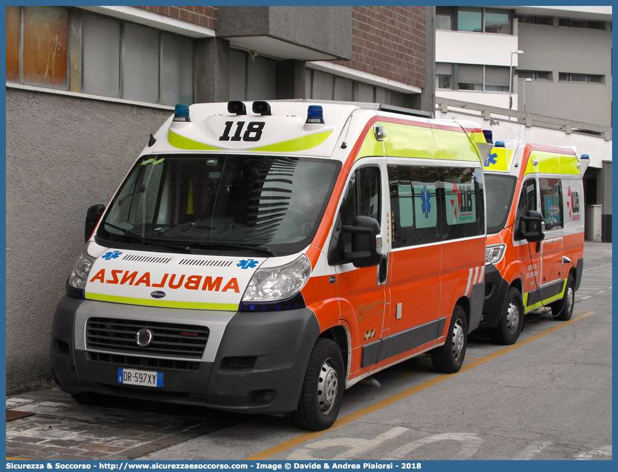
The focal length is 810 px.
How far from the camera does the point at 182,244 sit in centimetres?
652

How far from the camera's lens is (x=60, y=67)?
8961 millimetres

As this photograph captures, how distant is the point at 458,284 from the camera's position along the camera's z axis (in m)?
9.09

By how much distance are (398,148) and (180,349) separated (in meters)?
3.11

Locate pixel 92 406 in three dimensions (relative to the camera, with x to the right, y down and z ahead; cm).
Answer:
(-193, 152, 719)

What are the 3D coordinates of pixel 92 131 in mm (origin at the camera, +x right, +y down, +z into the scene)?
(-2418, -1171, 8984)

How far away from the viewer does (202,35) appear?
36.2 feet

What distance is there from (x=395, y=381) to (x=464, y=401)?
3.47ft

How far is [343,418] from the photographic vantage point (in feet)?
23.0

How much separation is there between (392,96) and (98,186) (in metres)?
9.14

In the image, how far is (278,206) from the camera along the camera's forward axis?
662cm

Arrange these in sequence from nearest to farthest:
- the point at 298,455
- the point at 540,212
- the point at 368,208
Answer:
the point at 298,455, the point at 368,208, the point at 540,212

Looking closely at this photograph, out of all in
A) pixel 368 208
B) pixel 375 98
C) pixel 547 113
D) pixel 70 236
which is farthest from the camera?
pixel 547 113

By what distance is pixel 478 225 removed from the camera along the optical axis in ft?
32.0

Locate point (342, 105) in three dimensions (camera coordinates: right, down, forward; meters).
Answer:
(0.31, -1.19, 7.37)

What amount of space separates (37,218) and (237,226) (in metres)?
2.77

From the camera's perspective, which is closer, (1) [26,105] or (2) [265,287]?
(2) [265,287]

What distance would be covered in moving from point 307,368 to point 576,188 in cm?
954

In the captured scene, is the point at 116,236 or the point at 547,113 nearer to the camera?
the point at 116,236

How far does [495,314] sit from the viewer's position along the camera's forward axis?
10.9 m

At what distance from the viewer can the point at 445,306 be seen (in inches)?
346

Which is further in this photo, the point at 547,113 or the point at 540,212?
the point at 547,113

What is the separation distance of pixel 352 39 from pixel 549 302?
5757 mm
